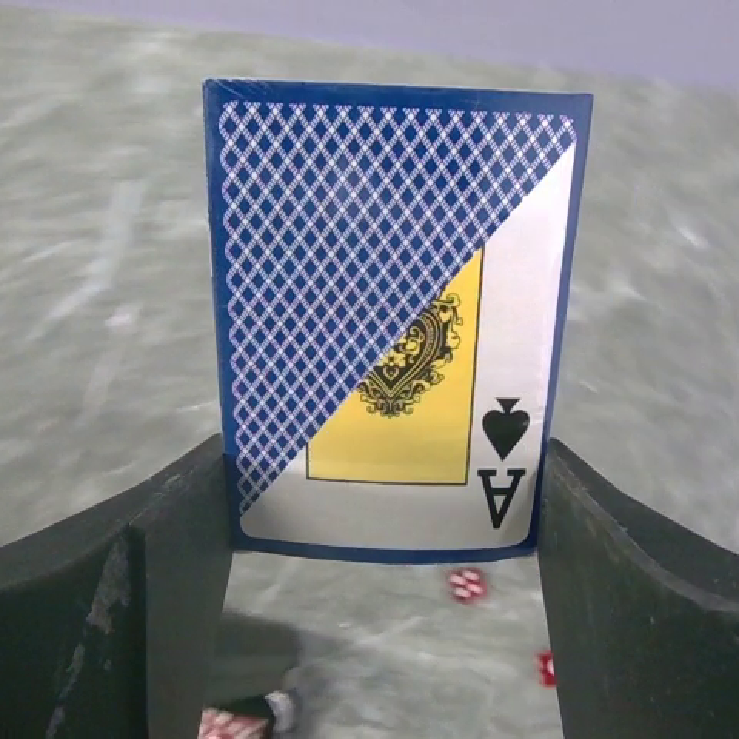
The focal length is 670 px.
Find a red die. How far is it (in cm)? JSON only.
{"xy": [465, 578], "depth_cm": 40.7}
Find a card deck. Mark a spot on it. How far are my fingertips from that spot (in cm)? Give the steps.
Where the fingertips would meet: pixel (386, 450), depth ≈ 14.9 cm
Card deck: pixel (397, 191), depth ≈ 11.4 cm
Forward = object depth - fingertip depth = 11.4 - 14.9 = -3.5 cm
Right of the fingertips ≈ 0.3 cm
Down from the fingertips ≈ -4.9 cm
Straight-line distance = √(forward² + right² + down²) = √((-3.5)² + 0.3² + (-4.9)²) = 6.0 cm
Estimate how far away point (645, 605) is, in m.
0.074
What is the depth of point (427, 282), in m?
0.119
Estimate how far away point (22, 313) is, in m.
0.496
